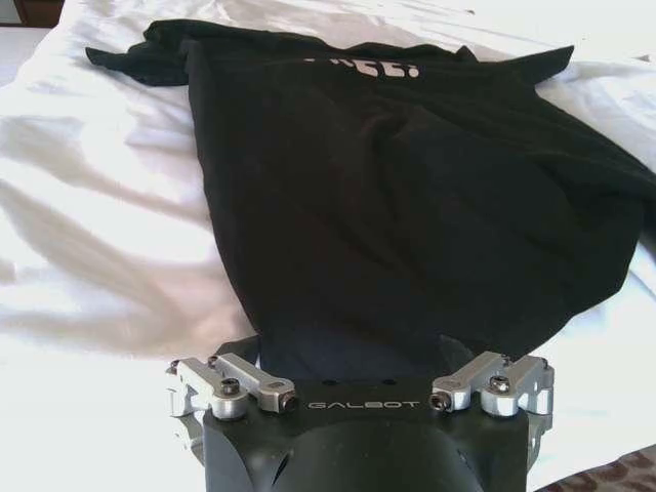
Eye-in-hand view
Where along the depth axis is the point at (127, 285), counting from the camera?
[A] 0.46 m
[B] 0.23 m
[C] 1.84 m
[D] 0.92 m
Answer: B
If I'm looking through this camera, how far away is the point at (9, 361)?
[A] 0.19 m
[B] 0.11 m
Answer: A
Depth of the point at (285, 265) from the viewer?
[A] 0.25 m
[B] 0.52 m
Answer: A
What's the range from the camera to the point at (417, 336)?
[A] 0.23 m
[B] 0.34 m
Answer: A
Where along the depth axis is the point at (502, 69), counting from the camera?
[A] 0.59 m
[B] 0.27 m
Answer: A
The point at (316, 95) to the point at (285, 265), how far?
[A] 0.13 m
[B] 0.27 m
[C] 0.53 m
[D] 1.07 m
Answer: B
